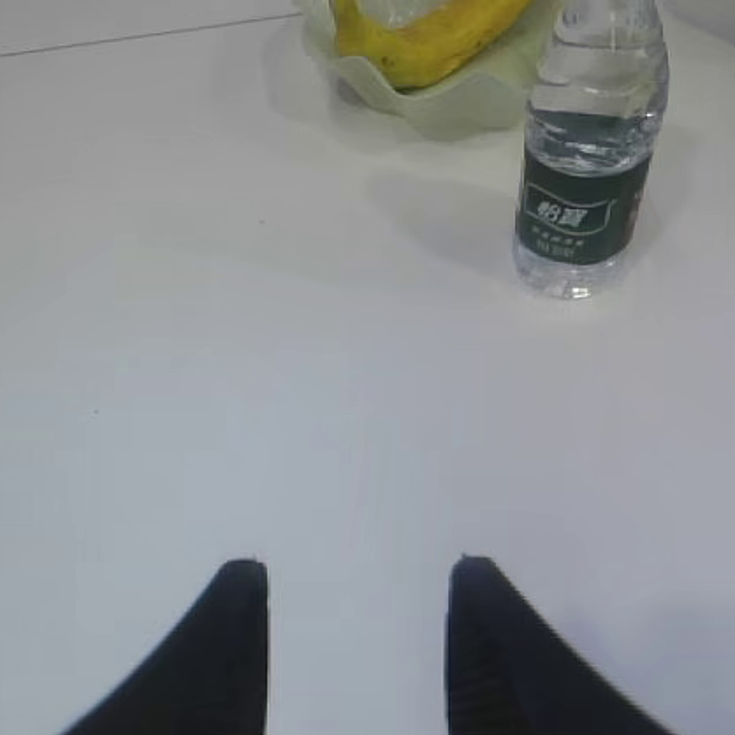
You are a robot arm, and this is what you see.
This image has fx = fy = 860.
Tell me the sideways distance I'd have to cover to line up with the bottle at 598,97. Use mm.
104 mm to the right
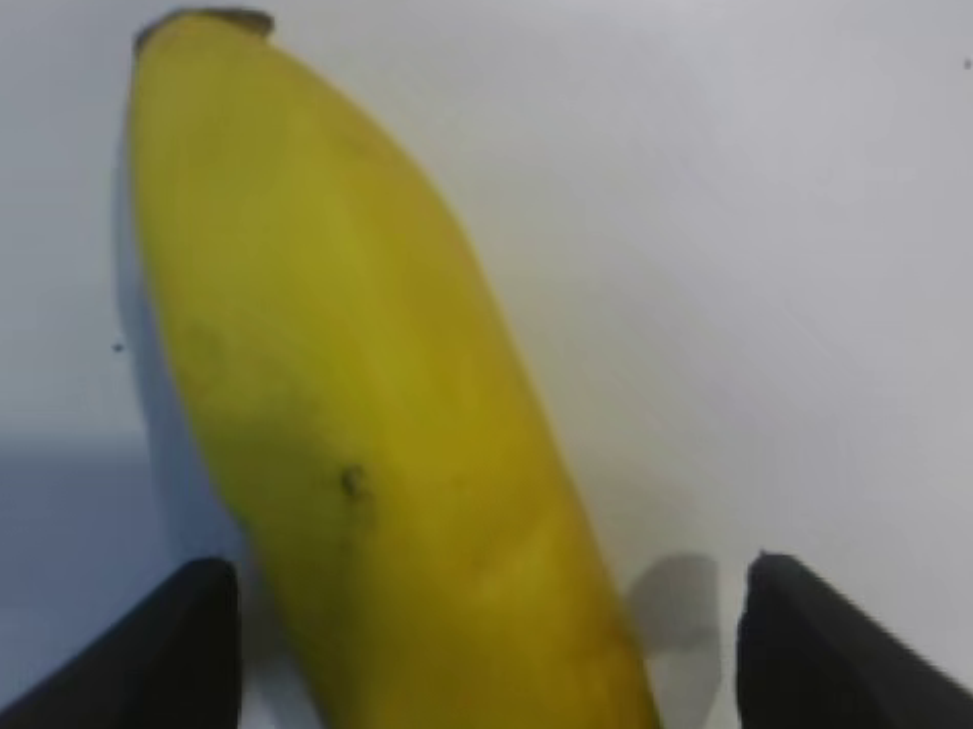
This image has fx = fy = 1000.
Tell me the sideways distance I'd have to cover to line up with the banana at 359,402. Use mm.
12 mm to the left
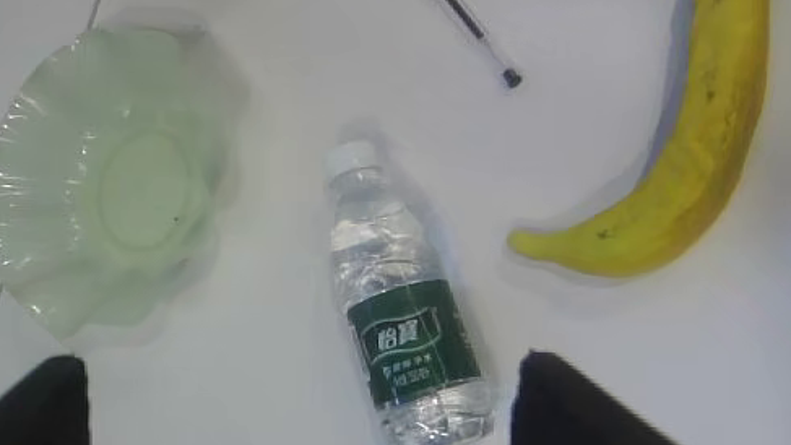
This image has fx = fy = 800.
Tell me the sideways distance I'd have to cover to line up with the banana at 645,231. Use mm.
169 mm to the right
